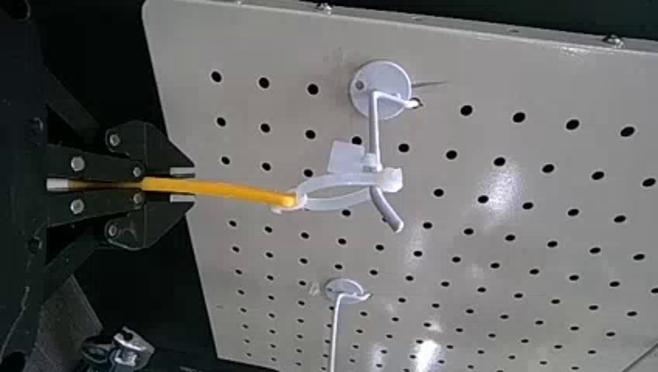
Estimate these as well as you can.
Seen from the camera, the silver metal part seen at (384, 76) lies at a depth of 17.9 centimeters.
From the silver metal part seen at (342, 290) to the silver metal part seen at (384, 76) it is 18.4 centimeters.
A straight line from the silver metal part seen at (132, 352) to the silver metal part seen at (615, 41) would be 34.2 centimeters long.
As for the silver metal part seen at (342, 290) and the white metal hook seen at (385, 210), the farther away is the silver metal part.
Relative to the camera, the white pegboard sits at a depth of 21.4 centimeters.
